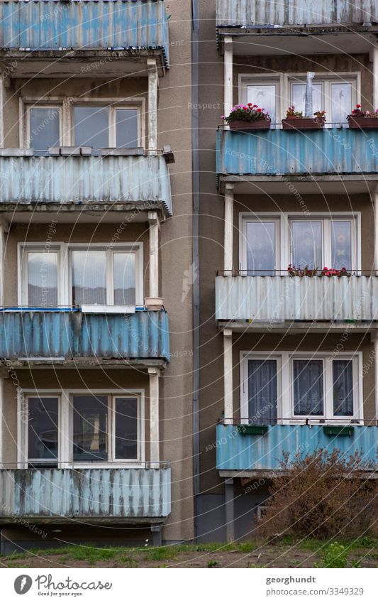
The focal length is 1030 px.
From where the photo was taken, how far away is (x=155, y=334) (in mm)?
25281

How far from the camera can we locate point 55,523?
25000mm

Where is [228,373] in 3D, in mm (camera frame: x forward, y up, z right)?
(25906, -1802, 981)

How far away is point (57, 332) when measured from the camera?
25219mm

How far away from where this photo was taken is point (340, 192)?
27312mm

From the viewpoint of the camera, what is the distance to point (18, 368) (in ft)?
86.7

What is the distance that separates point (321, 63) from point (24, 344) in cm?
1103

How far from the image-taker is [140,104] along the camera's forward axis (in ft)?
91.2

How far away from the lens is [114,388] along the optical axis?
26859 millimetres

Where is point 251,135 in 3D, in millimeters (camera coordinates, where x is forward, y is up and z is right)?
(26234, 4227, 1590)

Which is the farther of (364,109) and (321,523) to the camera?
(364,109)

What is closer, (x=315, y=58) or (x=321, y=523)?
(x=321, y=523)

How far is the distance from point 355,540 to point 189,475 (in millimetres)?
5300

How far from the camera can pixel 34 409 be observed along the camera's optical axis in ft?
88.5

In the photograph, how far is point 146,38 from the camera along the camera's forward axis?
26328 mm

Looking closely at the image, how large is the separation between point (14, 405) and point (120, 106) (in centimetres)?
848

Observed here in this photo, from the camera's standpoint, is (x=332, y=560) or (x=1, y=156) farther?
(x=1, y=156)

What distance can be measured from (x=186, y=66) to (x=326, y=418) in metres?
10.1

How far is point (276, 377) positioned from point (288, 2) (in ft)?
32.1

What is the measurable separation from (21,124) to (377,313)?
10691 mm

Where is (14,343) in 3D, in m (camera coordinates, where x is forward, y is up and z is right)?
(25.20, -1.02, -4.27)
